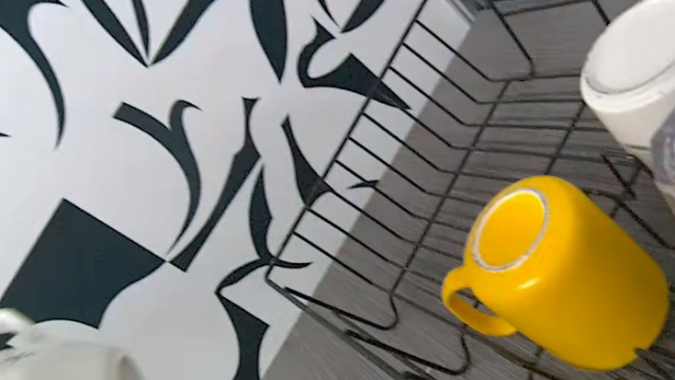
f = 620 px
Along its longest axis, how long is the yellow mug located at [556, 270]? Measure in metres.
~0.125 meters
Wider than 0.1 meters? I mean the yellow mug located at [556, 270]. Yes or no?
No
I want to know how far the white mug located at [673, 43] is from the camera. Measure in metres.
~0.338 meters
